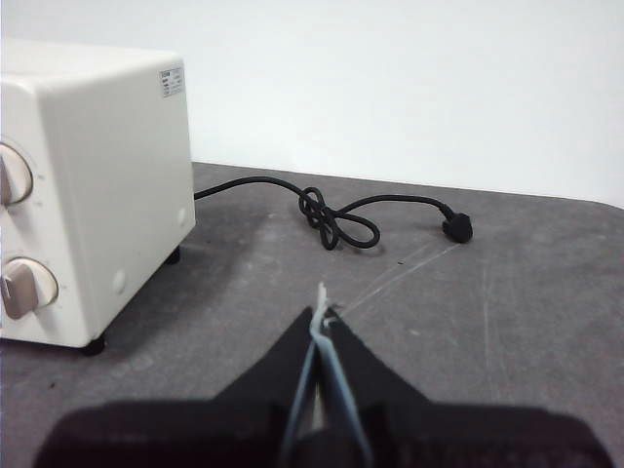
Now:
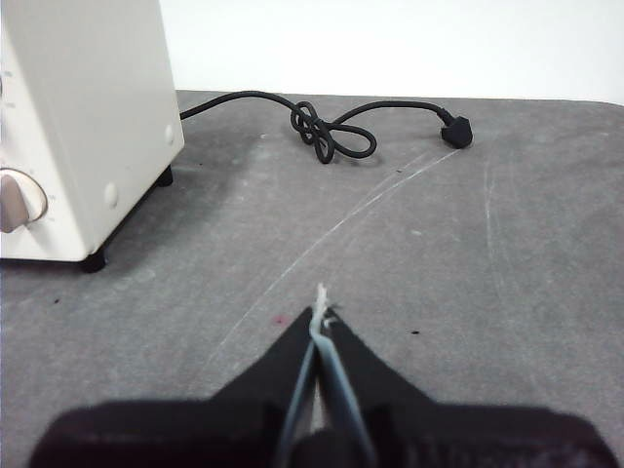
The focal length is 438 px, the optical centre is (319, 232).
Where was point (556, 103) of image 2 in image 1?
[554, 201]
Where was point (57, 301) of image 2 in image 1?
[52, 386]
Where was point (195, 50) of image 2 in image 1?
[213, 128]
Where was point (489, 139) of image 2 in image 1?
[489, 235]
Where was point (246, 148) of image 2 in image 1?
[253, 228]
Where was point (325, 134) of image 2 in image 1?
[330, 220]
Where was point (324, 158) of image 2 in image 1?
[328, 244]
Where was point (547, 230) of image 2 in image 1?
[544, 339]
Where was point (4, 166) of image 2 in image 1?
[22, 255]
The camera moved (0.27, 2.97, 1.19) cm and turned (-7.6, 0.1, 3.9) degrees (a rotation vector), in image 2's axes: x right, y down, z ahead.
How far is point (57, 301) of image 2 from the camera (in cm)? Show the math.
Same point in image 1: (52, 386)
Lens distortion: small
With the camera's turn undone = (52, 386) rotated by (7.6, -0.1, -3.9) degrees = (70, 340)
Shift in y = 340 - 301 = 39 px
Pixels from centre = 340 - 232 = 108 px
Depth = (focal length × move down - pixels from centre × move ahead) / shift = (438 × 2.97 - 108 × 1.19) / 39 = (1300.86 - 128.52) / 39 = 1172.34 / 39 = 30.1 cm
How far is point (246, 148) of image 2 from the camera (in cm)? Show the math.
Same point in image 1: (253, 228)
Lens distortion: small
With the camera's turn undone = (253, 228) rotated by (7.6, -0.1, -3.9) degrees = (249, 174)
Shift in y = 174 - 148 = 26 px
Pixels from centre = 174 - 232 = -58 px
Depth = (focal length × move down - pixels from centre × move ahead) / shift = (438 × 2.97 - (-58) × 1.19) / 26 = (1300.86 - (-69.02)) / 26 = 1369.88 / 26 = 52.7 cm
